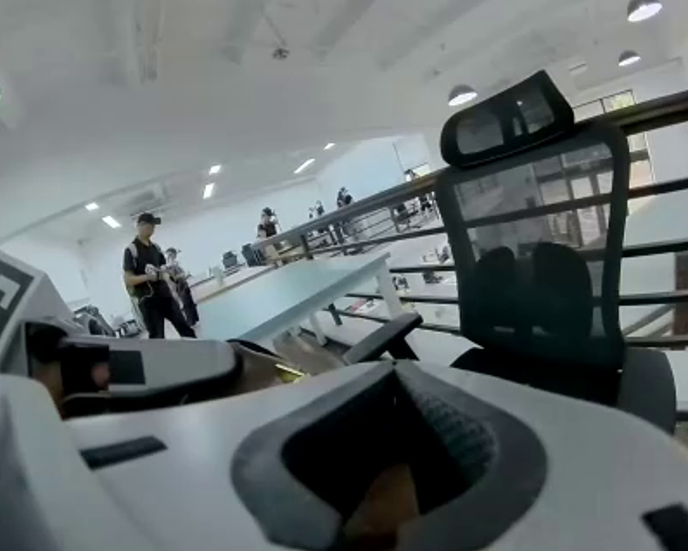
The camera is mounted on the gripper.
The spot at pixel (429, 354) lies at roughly 1.39 metres from the camera.
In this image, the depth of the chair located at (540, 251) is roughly 0.49 metres.
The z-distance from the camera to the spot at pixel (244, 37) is 2.36 metres.
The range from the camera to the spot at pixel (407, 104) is 4.23 metres.
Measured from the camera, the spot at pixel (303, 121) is 3.51 metres away.
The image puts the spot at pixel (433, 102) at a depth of 4.21 metres.
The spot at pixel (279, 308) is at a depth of 0.95 metres.
